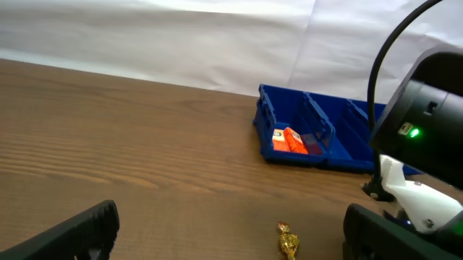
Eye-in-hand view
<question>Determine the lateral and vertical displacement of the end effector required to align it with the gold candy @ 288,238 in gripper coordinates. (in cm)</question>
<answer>It's 6.4 cm right and 15.7 cm down.</answer>
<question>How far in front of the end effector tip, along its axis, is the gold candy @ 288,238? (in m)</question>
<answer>Around 0.118 m to go.</answer>
